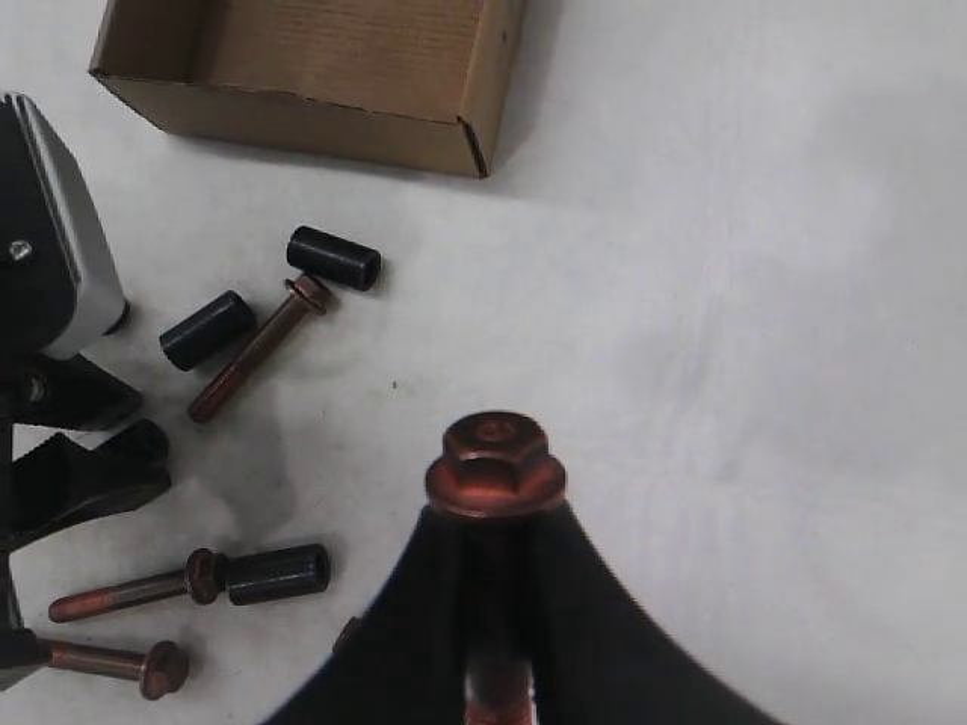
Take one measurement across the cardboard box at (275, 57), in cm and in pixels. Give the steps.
Actual size ~ 15.2 cm
Endpoints: (99, 32), (507, 90)
Size in pixels = sqrt((507 - 99)**2 + (90 - 32)**2) = 412 px
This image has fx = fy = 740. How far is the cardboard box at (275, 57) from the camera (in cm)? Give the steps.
Depth = focal length * actual size / size in pixels = 740 * 15.2 / 412 = 27.3 cm
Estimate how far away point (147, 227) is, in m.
0.312
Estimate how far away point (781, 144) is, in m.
0.289
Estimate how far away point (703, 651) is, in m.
0.262
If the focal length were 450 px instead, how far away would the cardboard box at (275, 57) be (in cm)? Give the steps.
Depth = focal length * actual size / size in pixels = 450 * 15.2 / 412 = 16.6 cm
